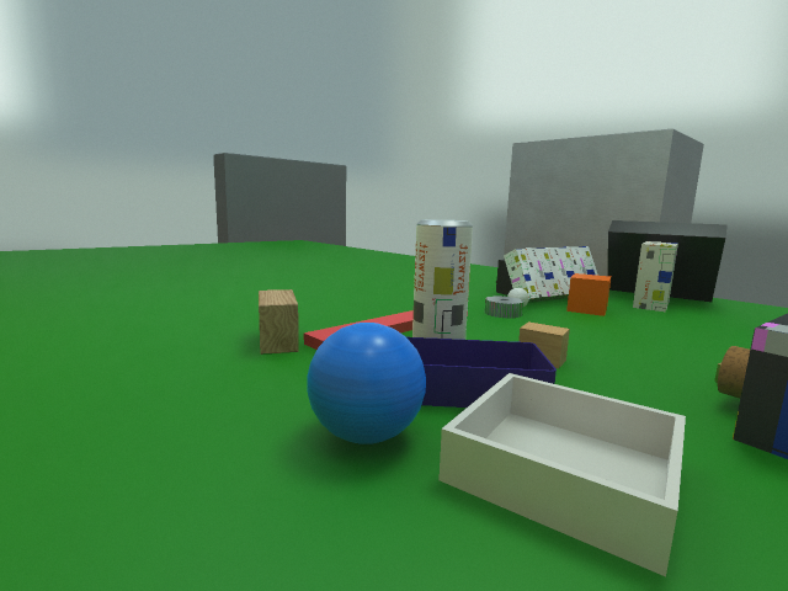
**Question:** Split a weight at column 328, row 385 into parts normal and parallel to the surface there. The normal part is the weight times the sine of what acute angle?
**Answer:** approximately 14°

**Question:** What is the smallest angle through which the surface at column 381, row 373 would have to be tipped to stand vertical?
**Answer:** approximately 28°

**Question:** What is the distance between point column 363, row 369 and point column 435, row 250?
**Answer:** approximately 7.2 inches

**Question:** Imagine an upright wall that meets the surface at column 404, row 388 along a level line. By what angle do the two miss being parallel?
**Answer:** approximately 13°

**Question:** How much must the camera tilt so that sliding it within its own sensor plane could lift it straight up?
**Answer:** approximately 12°

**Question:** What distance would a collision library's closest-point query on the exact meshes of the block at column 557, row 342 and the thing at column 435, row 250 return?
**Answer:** approximately 2.0 inches

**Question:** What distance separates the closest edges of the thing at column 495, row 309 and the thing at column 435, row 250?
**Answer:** approximately 6.4 inches

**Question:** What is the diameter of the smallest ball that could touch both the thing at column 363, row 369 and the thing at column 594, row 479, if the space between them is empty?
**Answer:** approximately 0.9 inches

